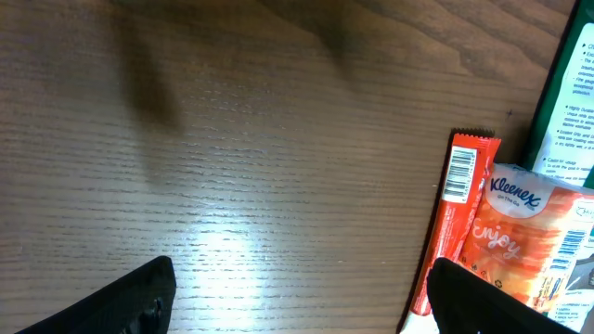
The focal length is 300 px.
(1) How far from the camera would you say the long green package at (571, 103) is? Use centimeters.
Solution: about 18.4 centimeters
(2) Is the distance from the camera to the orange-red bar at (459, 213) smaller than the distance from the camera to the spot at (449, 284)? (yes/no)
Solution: no
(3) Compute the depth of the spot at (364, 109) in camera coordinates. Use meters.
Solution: about 0.158 meters
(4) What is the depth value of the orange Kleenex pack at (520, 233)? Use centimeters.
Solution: about 17.1 centimeters
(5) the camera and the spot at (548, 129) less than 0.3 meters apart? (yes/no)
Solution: yes
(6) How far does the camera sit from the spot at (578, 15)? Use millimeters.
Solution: about 173 millimeters
